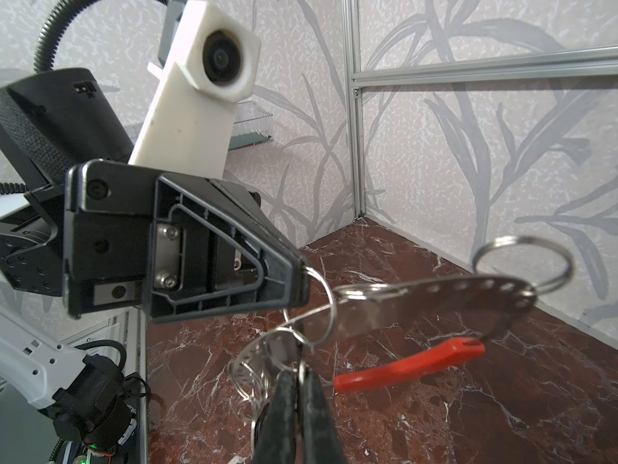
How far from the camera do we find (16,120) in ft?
0.45

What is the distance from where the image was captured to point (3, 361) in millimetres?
291

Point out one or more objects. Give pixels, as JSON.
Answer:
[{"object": "keys", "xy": [279, 358]}]

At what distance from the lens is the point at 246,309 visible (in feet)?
0.31

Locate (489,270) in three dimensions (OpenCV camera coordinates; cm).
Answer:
(41.5, 8.3, 62.3)

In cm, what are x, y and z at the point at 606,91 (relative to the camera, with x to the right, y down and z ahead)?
(41.1, -18.2, 38.8)

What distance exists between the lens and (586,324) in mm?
498

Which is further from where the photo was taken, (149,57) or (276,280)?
(149,57)

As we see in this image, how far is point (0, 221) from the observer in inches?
7.62

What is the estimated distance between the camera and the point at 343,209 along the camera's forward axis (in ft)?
3.06

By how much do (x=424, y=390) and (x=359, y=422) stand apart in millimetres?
115

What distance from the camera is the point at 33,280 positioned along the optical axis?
0.598 feet

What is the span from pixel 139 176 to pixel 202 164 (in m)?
0.04

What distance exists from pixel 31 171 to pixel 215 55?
0.14 meters

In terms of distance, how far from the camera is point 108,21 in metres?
0.47

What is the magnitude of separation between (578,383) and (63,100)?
0.66 metres

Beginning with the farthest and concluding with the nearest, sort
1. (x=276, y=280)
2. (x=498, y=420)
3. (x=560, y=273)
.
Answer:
(x=560, y=273) > (x=498, y=420) > (x=276, y=280)

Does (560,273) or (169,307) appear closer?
(169,307)
